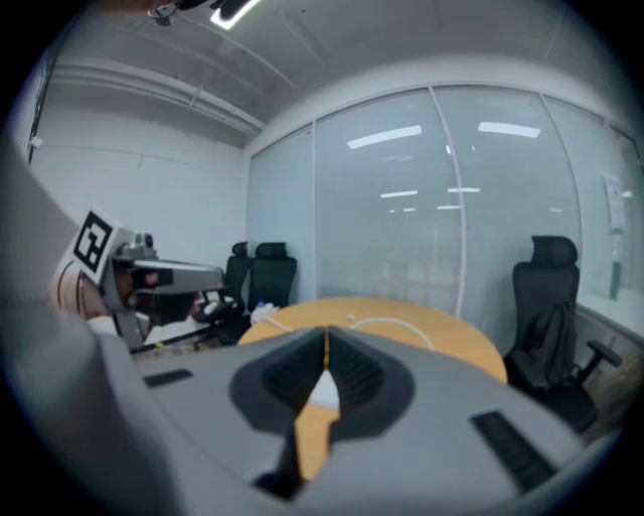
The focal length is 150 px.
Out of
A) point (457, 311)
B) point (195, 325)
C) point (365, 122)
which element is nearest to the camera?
point (457, 311)

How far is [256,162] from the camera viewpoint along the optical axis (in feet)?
5.63

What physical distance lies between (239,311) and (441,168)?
2.18 meters

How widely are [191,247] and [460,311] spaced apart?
2541 mm

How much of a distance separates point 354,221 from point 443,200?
0.61 meters

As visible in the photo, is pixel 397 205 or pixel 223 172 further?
pixel 223 172

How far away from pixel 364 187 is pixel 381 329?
0.92 m

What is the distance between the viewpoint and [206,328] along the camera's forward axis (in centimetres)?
153.5

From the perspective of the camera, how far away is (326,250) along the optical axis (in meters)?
1.23

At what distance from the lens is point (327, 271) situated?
1236 millimetres

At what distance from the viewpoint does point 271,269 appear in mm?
1375

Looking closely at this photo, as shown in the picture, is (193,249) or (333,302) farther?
(193,249)

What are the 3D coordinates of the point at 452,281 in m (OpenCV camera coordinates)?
(0.778, 0.169, 0.767)

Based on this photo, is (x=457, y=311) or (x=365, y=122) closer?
(x=457, y=311)

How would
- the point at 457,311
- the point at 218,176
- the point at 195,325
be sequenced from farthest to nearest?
the point at 218,176 > the point at 195,325 > the point at 457,311

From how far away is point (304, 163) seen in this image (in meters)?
1.31

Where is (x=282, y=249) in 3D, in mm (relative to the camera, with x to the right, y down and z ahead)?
(-399, -45, 1358)

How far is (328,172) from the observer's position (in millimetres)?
1184

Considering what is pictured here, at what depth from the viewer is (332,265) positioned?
3.966 ft

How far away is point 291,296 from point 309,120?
5.930 ft

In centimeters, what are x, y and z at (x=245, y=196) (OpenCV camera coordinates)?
(-108.6, -78.3, 182.7)

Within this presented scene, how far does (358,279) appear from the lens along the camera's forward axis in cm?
109.8

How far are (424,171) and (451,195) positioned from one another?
0.751 ft
